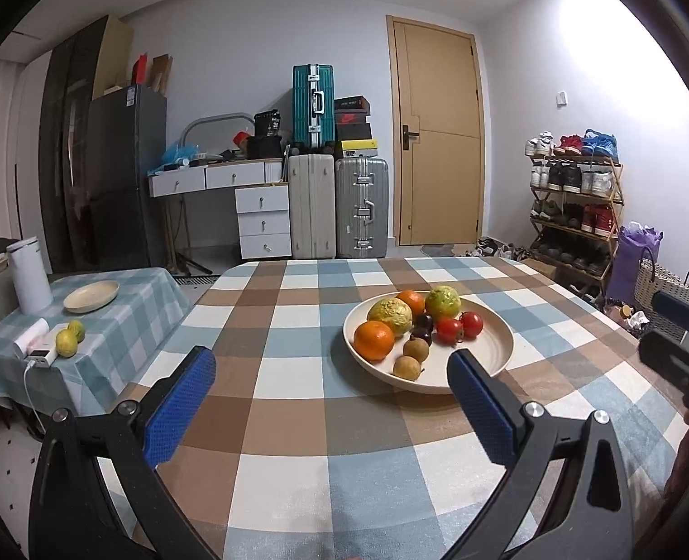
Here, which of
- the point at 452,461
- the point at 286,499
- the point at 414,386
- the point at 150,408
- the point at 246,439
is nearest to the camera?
the point at 150,408

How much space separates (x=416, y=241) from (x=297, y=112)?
1.552 m

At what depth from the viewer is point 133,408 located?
0.059 metres

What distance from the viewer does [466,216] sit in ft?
8.233

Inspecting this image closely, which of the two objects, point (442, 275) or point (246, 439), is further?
point (442, 275)

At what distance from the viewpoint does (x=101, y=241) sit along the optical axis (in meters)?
1.525

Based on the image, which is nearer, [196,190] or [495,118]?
[196,190]

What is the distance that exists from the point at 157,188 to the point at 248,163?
660 millimetres

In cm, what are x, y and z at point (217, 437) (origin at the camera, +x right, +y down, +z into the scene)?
(-10.1, 13.0, 18.3)

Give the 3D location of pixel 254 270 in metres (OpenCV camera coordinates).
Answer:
(-0.185, -0.018, 0.556)

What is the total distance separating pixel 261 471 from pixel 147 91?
7.622ft

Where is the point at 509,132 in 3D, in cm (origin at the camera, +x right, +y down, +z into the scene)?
(151.2, -129.7, 193.3)

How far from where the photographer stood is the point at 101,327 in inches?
17.61

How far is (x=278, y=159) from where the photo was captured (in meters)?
1.657

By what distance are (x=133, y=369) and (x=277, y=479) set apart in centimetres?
60.8

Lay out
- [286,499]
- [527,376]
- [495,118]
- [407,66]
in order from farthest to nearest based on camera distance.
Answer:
[495,118]
[407,66]
[527,376]
[286,499]

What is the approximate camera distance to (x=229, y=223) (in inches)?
83.09

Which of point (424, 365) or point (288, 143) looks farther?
point (288, 143)

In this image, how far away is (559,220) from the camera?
52.58 inches

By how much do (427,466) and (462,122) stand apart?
108.82 inches

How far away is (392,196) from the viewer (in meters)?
2.321

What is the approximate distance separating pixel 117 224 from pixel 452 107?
2.980 meters

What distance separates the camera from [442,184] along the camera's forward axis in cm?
235.1
